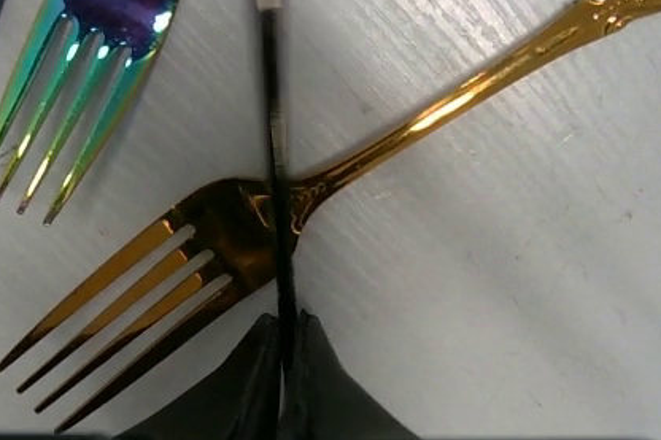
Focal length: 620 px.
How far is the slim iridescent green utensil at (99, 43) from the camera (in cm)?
12.2
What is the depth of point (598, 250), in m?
0.145
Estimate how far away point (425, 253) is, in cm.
14.5
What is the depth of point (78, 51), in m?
0.127
